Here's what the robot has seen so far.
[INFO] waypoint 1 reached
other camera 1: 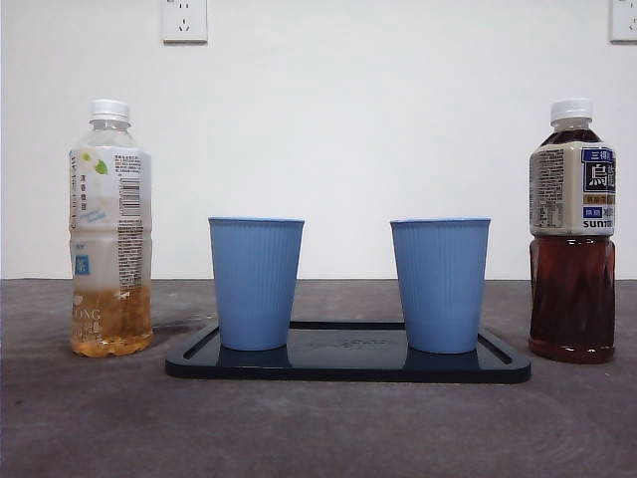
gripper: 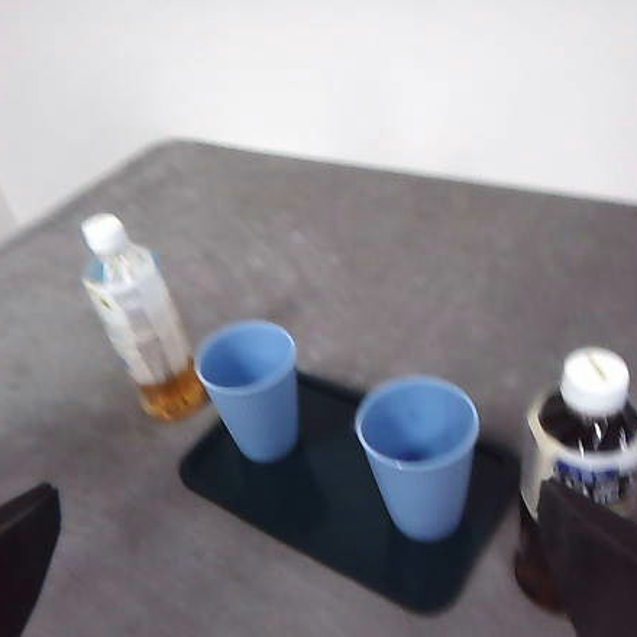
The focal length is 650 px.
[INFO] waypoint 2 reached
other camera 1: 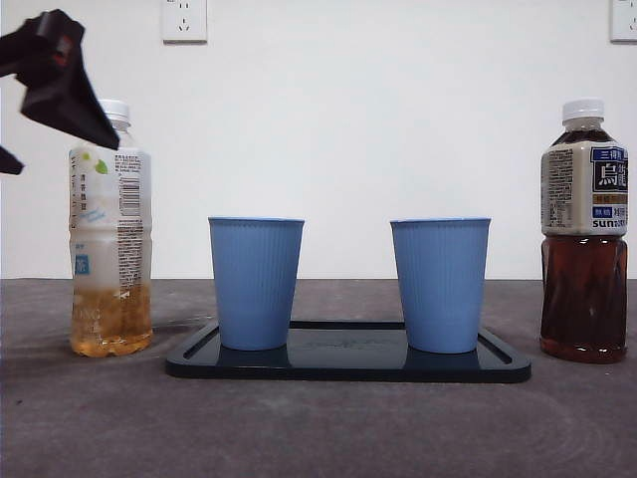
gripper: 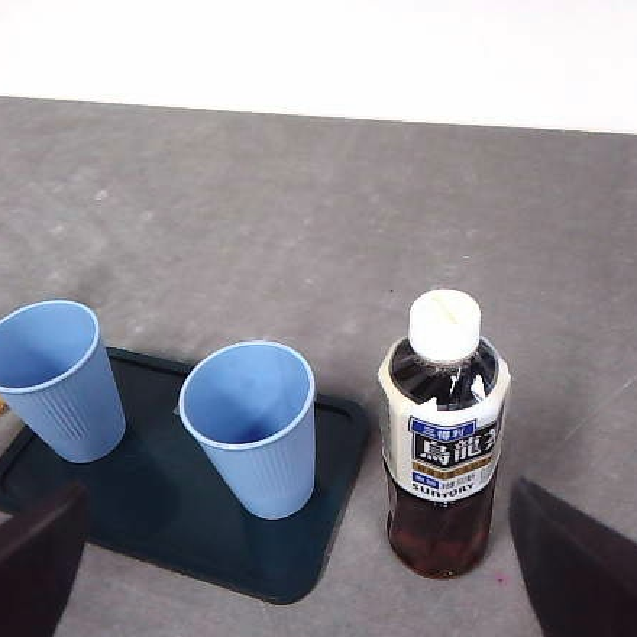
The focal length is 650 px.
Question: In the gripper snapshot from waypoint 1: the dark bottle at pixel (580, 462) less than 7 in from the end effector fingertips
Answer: Nope

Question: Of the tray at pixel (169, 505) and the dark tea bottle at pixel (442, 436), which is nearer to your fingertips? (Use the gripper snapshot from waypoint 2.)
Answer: The dark tea bottle

